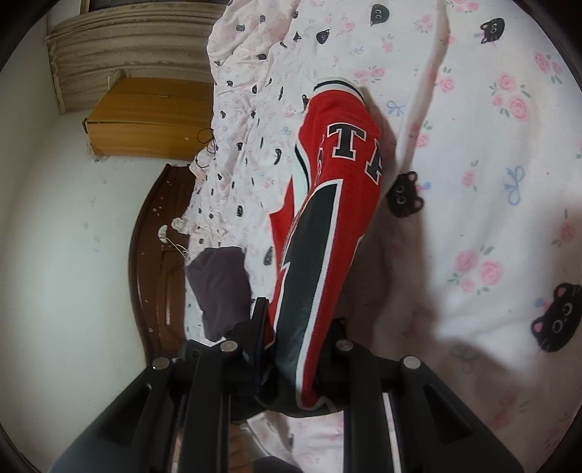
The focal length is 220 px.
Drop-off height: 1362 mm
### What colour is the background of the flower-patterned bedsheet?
white

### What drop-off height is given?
1362 mm

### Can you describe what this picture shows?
A black gripper holds a red, black and white garment over a bed covered with a patterned sheet, with wooden furniture and a pale wall off to the left.

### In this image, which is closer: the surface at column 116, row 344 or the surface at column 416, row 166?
surface at column 416, row 166

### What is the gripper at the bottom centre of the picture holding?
a piece of fabric clothing

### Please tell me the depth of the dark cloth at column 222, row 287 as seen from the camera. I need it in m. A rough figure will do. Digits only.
0.43

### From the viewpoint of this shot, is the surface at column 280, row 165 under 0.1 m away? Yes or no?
no

